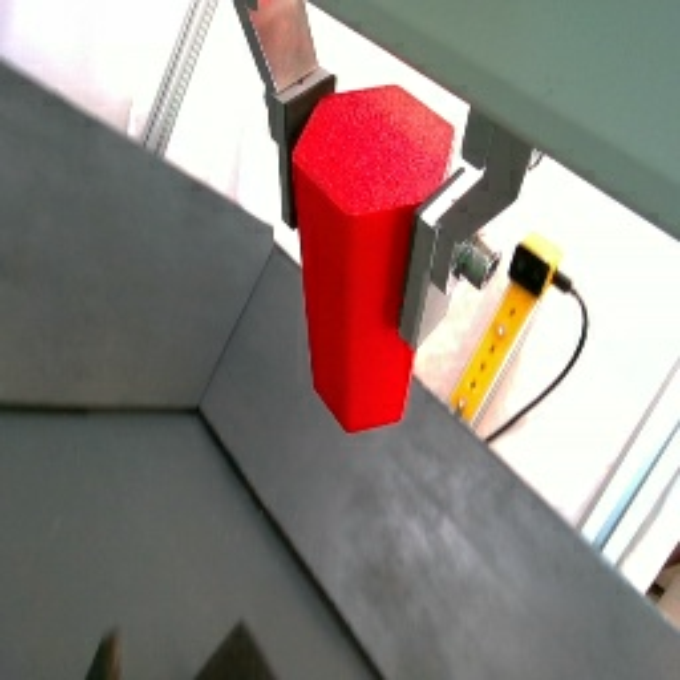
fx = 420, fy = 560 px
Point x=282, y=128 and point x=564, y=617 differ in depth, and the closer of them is point x=282, y=128.
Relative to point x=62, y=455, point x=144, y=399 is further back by 3.6 inches.
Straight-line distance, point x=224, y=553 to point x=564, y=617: 11.4 inches.
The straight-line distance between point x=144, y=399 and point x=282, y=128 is 13.0 inches.
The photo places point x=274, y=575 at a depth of 14.0 inches.
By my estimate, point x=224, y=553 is 13.3 inches from the camera.
